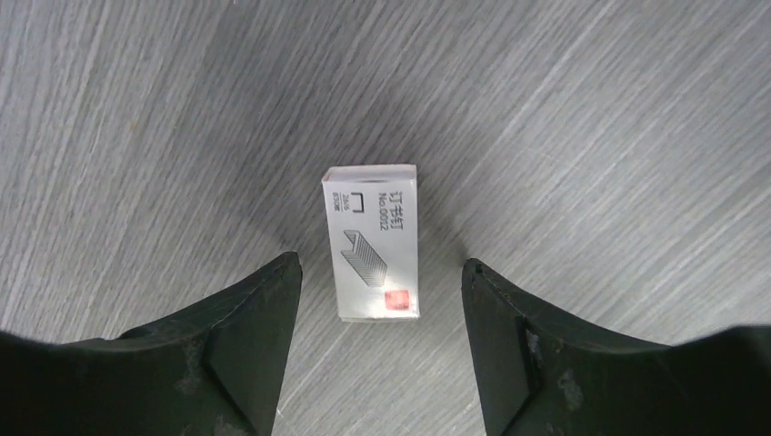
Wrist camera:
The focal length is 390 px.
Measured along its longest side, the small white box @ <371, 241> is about 6 cm.
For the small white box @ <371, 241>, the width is 3 cm.
